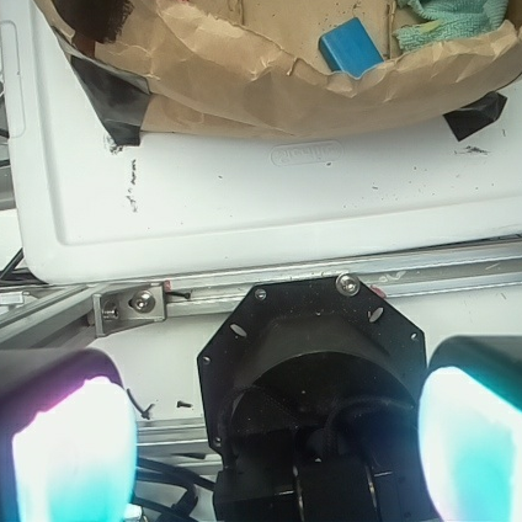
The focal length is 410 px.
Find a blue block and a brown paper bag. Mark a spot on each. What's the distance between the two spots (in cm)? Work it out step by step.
Blue block: pixel (349, 51), depth: about 26.9 cm
Brown paper bag: pixel (230, 65), depth: about 15.3 cm
Difference in the image plane: about 9.1 cm
Depth difference = 26.9 - 15.3 = 11.6 cm
Distance = sqrt(difference in the image plane^2 + depth difference^2) = sqrt(9.1^2 + 11.6^2) = 14.7 cm
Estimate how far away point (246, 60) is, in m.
0.151
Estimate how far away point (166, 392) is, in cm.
31.0
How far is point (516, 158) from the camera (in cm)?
28.5
